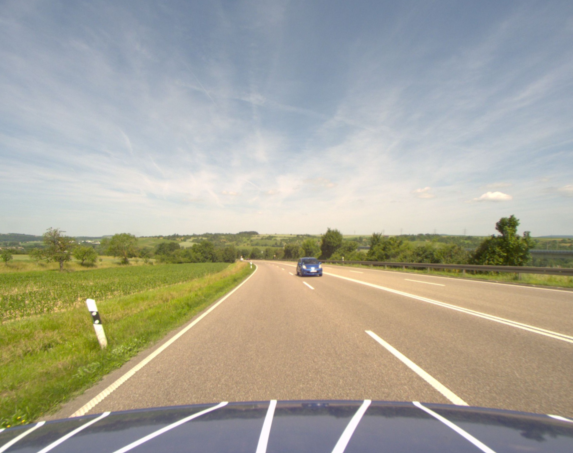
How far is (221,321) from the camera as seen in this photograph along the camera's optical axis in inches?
286

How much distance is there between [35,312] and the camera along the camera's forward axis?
379 inches

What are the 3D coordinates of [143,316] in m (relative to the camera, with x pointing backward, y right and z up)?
(-8.73, -4.78, -2.98)

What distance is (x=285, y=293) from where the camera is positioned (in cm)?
1276

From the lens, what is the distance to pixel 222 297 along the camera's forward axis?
38.5 ft

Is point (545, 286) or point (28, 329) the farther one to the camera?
point (545, 286)

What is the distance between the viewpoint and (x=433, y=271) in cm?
2436

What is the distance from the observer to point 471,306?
28.5 ft

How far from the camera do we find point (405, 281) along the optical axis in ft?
57.1

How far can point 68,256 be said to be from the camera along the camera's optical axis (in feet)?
129

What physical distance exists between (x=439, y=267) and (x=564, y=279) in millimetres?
6877

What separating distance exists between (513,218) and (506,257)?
2484 mm

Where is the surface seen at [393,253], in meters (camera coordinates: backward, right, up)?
(-34.26, 12.94, -3.34)

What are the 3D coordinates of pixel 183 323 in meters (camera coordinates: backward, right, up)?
(-6.97, -2.74, -2.57)

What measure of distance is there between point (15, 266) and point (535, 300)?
2669 inches

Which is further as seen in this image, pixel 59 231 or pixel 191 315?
pixel 59 231

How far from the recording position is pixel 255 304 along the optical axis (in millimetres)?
9889

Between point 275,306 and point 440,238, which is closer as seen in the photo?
point 275,306

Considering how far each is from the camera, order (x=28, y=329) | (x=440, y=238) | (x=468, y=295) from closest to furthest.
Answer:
(x=28, y=329), (x=468, y=295), (x=440, y=238)

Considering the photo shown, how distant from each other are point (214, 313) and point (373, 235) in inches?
1429

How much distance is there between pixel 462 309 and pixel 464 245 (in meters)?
19.0

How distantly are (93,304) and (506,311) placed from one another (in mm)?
15578

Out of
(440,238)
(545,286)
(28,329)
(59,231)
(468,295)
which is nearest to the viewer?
(28,329)
